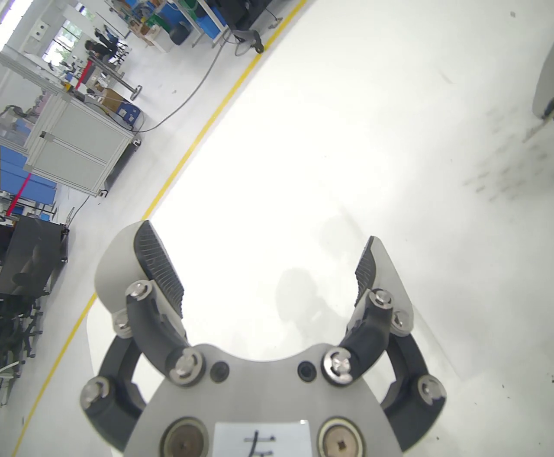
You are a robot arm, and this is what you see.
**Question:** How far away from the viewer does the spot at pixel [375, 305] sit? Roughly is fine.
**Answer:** approx. 7 cm

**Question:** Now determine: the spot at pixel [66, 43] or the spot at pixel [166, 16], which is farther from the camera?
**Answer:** the spot at pixel [66, 43]

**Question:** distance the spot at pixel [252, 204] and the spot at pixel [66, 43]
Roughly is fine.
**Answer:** approx. 734 cm

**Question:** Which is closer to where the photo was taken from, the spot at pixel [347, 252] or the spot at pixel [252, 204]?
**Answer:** the spot at pixel [347, 252]

